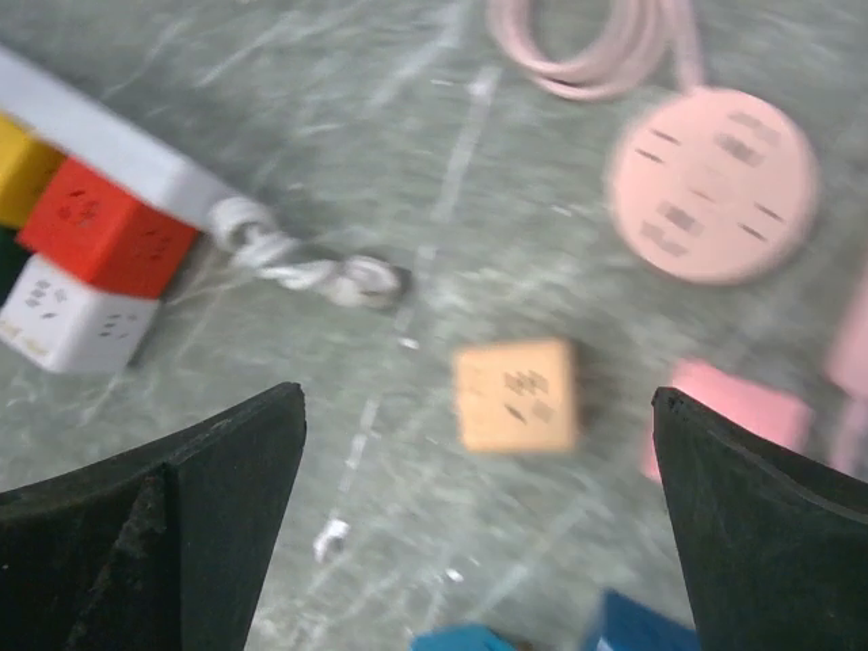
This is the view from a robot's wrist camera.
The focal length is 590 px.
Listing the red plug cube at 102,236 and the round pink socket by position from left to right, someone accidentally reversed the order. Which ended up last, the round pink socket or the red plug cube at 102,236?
the red plug cube
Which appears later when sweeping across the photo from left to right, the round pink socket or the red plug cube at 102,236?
the round pink socket
